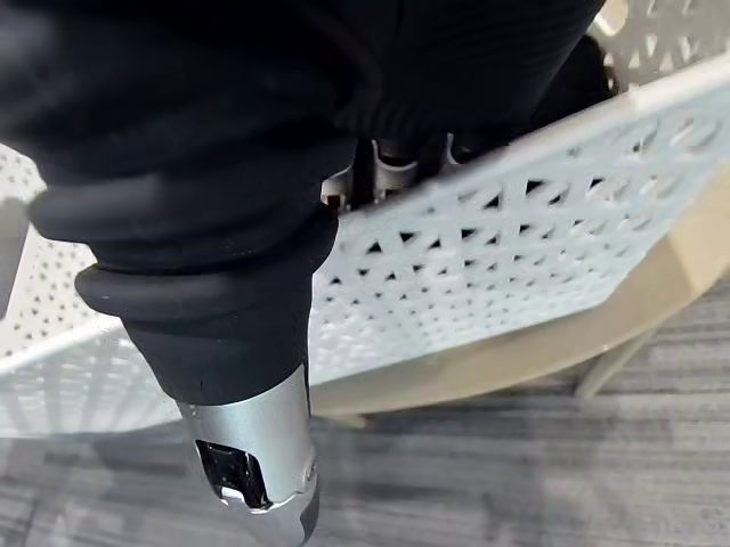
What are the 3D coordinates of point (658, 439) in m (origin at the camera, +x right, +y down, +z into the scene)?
(0.437, 0.219, 0.492)

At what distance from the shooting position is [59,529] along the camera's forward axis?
0.784 metres

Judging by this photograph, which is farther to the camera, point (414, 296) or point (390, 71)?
point (414, 296)

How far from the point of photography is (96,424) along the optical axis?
0.226m

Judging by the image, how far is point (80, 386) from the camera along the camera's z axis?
175mm

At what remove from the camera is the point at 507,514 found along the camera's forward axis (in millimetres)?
514

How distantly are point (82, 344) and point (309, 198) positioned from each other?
134 mm

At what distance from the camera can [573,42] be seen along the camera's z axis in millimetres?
81

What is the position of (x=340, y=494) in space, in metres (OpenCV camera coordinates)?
(-0.026, 0.363, 0.606)

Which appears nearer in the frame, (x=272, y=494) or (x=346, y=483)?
(x=272, y=494)

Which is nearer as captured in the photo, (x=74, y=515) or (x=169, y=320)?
(x=169, y=320)

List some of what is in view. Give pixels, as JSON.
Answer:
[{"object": "basket wall", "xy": [491, 262]}]

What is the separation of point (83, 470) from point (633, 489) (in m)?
1.120

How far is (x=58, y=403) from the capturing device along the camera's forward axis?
19.8cm

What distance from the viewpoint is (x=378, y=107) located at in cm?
7.7

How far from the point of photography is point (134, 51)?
41 millimetres

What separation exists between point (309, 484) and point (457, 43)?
12.5 centimetres
